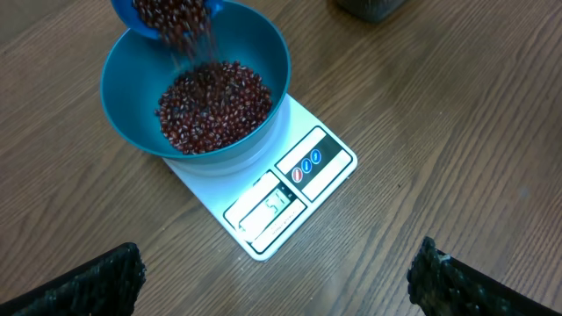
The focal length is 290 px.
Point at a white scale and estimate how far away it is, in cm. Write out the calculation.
Location: (262, 190)
Endpoints: (212, 213), (311, 114)
Size in pixels = sqrt((311 - 212)**2 + (213 - 114)**2) = 140 px
Actual size ~ 15.1 cm
Depth = focal length * actual size / size in pixels = 290 * 15.1 / 140 = 31.3 cm
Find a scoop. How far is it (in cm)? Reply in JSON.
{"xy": [127, 13], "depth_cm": 21.6}
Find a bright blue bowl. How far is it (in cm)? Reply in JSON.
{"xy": [143, 67], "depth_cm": 29.0}
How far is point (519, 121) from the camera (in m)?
0.336
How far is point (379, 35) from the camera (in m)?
0.386
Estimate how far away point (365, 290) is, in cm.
27.4
